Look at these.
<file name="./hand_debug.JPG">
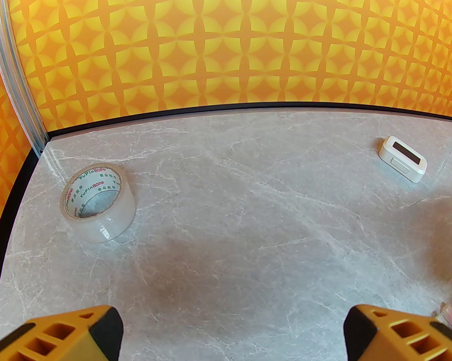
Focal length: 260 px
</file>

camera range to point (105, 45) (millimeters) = 358
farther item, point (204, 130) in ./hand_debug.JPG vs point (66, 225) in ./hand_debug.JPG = point (204, 130) in ./hand_debug.JPG
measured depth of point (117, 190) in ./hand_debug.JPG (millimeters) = 333
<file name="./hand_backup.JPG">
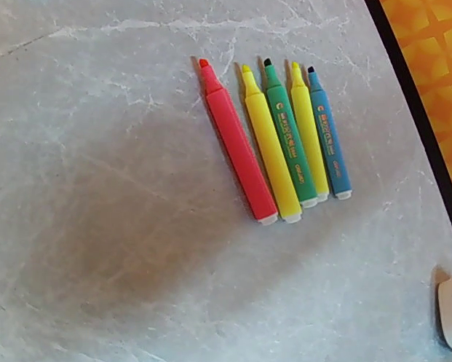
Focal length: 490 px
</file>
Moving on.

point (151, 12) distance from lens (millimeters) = 317
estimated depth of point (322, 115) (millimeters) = 417
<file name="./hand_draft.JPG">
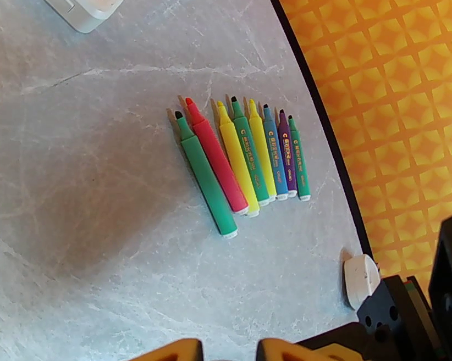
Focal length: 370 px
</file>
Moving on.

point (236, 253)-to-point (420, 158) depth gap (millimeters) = 302
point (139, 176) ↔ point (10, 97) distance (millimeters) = 116
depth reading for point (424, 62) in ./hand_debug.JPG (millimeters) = 417
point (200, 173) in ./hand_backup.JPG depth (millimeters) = 317
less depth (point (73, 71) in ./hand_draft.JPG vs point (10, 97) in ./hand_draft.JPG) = point (10, 97) in ./hand_draft.JPG
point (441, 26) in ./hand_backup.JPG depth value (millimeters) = 619
